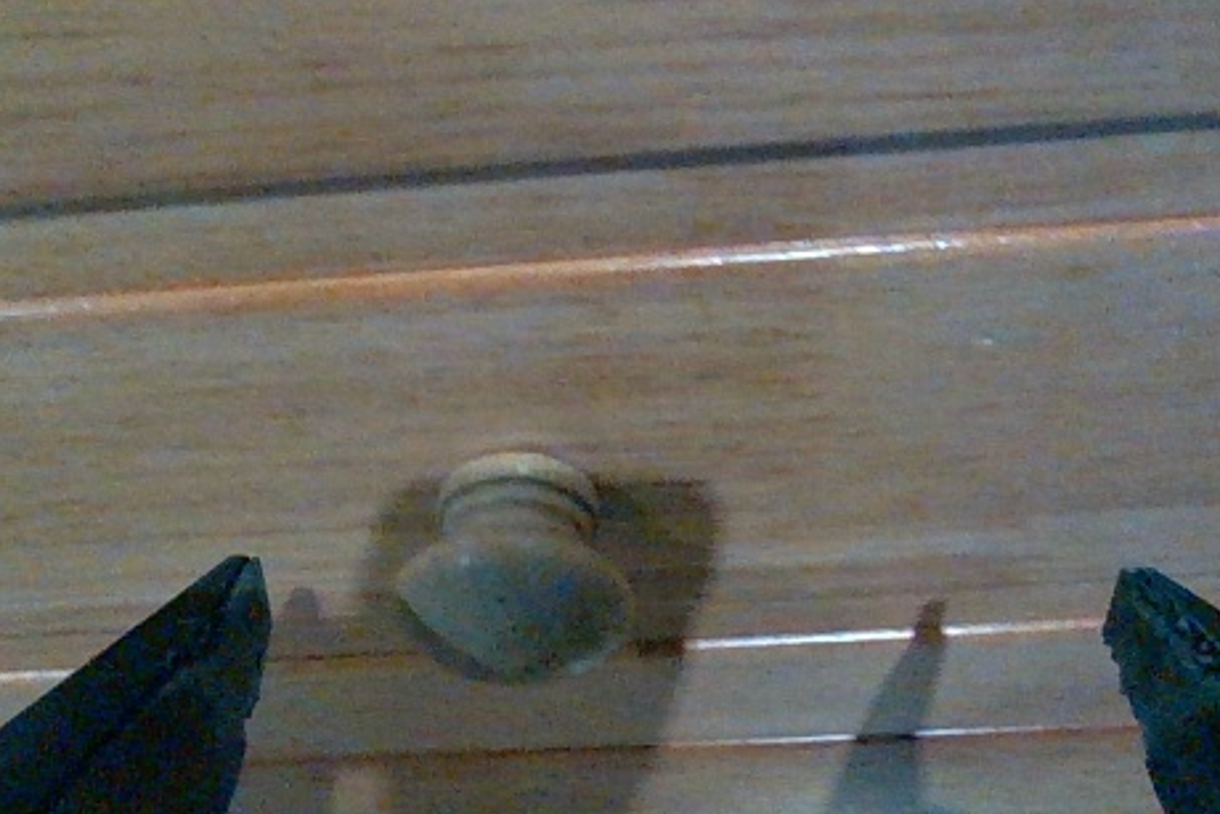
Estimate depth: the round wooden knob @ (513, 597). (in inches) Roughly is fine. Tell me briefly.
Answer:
The camera is 4 inches from the round wooden knob @ (513, 597).
